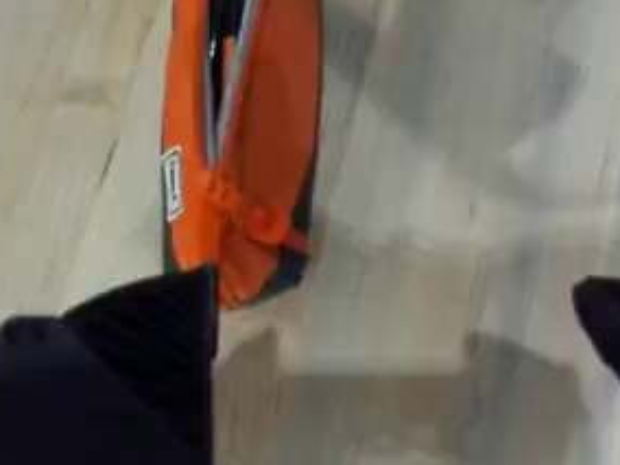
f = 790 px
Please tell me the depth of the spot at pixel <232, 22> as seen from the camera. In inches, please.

15.8 inches.

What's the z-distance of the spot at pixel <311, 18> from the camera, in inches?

17.5 inches.

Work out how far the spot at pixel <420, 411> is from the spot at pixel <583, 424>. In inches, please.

3.2 inches.

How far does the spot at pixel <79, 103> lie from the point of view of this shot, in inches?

18.9 inches.

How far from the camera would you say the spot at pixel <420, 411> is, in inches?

16.7 inches.

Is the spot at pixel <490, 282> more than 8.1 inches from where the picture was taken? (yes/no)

Yes.

